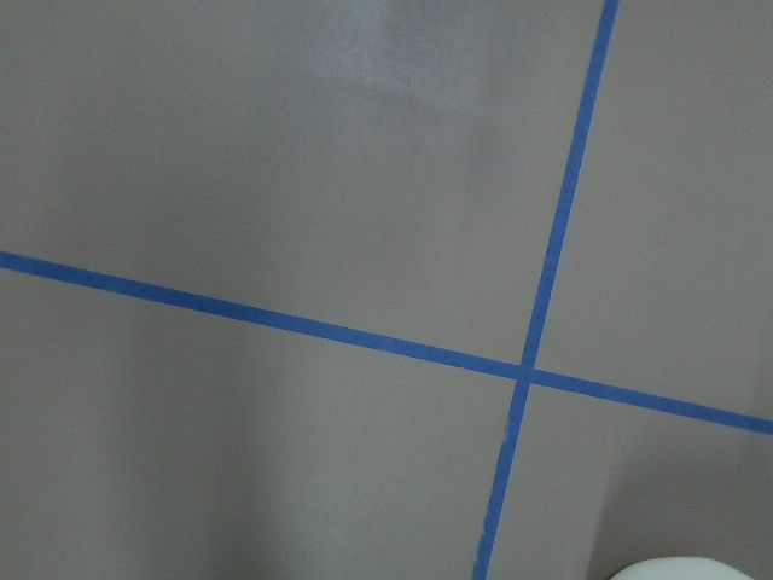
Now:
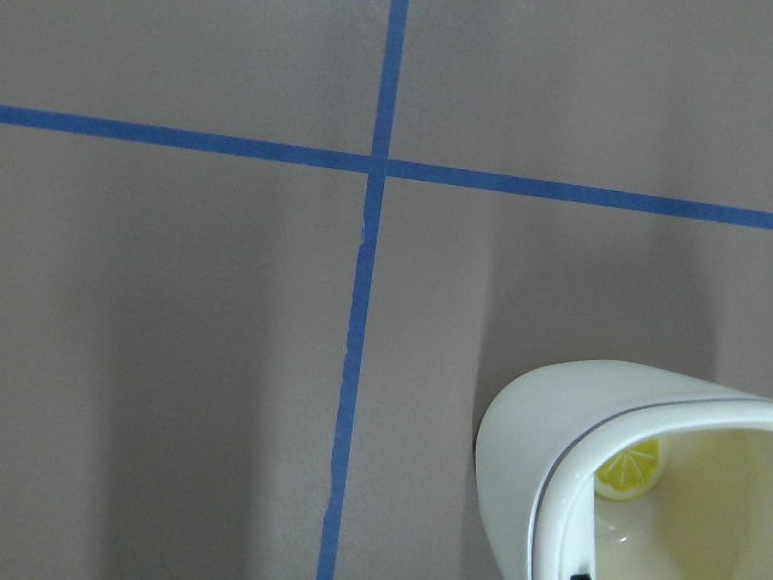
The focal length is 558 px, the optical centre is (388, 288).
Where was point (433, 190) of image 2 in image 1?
[568, 398]
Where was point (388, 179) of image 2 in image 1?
[532, 386]
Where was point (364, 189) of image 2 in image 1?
[511, 393]
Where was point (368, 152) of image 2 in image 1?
[518, 361]
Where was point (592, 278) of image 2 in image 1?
[691, 482]
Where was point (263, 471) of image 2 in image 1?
out of view
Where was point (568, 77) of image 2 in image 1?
[687, 311]
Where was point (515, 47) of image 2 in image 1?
[647, 282]
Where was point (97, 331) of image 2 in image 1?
[268, 503]
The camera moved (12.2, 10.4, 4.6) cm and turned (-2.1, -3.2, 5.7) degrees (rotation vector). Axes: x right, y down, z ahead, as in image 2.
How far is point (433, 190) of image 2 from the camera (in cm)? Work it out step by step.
Same point in image 1: (568, 398)
Lens distortion: small
With the camera's turn undone = (568, 398) rotated by (2.1, 3.2, -5.7) degrees = (611, 359)
Parallax in x = 611 − 433 = 178 px
Pixels from centre = 611 − 388 = 223 px
Depth = (focal length × move right − pixels from centre × move ahead) / parallax = (558 × 12.2 − 223 × 4.6) / 178 = (6807.6 − 1025.8) / 178 = 5781.8 / 178 = 32.5 cm
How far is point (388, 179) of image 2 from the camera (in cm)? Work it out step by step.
Same point in image 1: (532, 386)
Lens distortion: small
With the camera's turn undone = (532, 386) rotated by (2.1, 3.2, -5.7) degrees = (573, 350)
Parallax in x = 573 − 388 = 185 px
Pixels from centre = 573 − 388 = 185 px
Depth = (focal length × move right − pixels from centre × move ahead) / parallax = (558 × 12.2 − 185 × 4.6) / 185 = (6807.6 − 851) / 185 = 5956.6 / 185 = 32.2 cm
